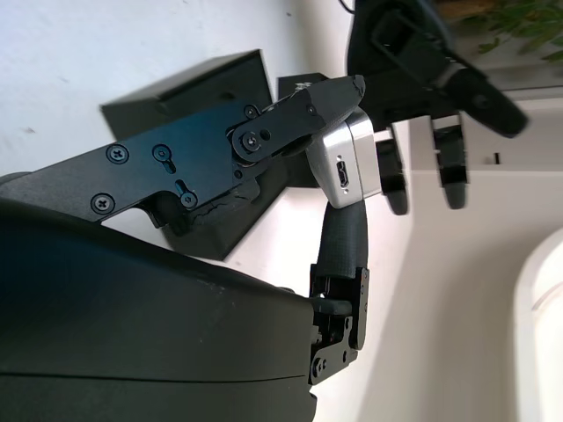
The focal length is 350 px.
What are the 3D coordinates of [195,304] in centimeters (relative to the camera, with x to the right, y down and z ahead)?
(-1.7, 1.7, 6.4)

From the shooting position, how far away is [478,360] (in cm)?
76.9

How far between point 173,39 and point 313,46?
18.3cm

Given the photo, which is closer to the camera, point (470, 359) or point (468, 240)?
point (470, 359)

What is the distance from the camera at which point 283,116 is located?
3.73 inches

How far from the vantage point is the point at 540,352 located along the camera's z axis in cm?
67.2

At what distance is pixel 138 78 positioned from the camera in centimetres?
17.4

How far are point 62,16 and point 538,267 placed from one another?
37.27 inches

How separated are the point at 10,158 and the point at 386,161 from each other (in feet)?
0.863

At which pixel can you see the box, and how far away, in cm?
(189,92), 15.2 cm

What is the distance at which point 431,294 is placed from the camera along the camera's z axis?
0.842m

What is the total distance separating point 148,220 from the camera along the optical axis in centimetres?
18.1

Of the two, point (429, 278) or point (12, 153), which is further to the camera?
point (429, 278)

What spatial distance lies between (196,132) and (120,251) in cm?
3.7

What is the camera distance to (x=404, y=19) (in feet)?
0.779

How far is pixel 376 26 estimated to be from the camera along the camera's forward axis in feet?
0.809

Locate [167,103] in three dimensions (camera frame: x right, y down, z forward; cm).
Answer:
(-5.0, -4.5, 14.3)

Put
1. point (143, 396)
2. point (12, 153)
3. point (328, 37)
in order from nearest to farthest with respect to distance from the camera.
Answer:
1. point (143, 396)
2. point (12, 153)
3. point (328, 37)
